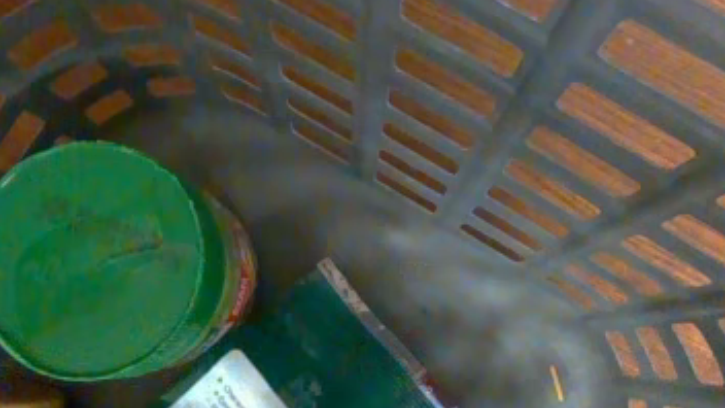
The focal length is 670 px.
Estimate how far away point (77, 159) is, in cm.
17.7
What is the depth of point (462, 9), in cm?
11.6
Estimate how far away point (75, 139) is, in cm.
24.3
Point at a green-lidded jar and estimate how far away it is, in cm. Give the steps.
Location: (110, 258)
Edges: (44, 373), (168, 171)
Apparent span = √((168 − 44)² + (373 − 171)²) = 237 px
Physical span ≈ 6.2 cm
Depth = focal length × physical span ÷ apparent span = 670 × 6.2 ÷ 237 = 17.5 cm
